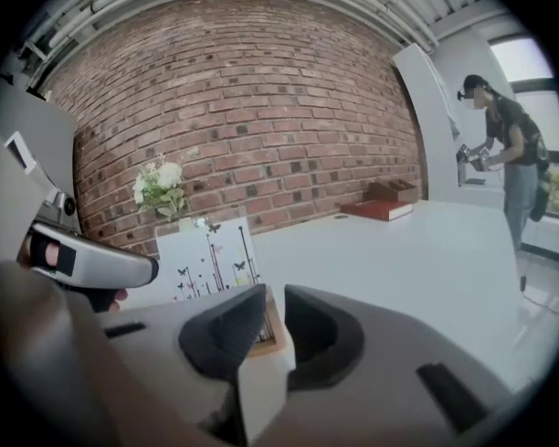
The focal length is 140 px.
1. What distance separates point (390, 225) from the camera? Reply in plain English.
Depth: 0.346 m.
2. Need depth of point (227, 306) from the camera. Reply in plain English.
I'd estimate 0.073 m.
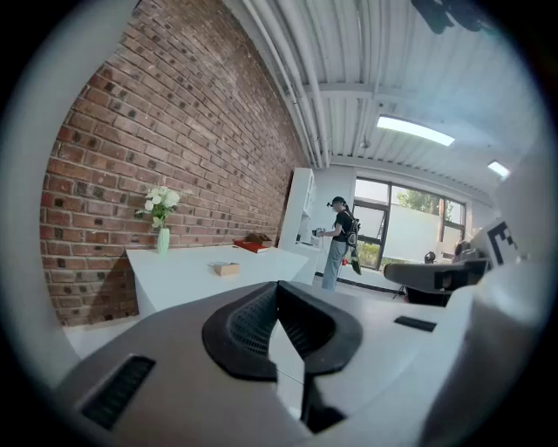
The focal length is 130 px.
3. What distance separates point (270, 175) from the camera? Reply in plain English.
Depth: 1.430 m.
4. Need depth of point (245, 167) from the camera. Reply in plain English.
I'd estimate 1.029 m.
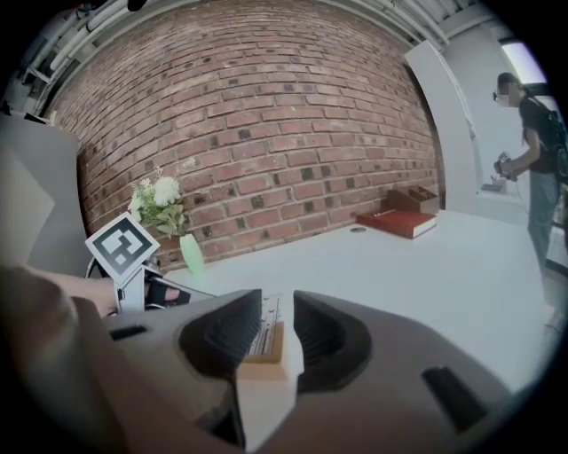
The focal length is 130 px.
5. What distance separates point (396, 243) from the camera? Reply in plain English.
Depth: 0.289 m.
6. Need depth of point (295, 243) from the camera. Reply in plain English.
I'd estimate 0.466 m.
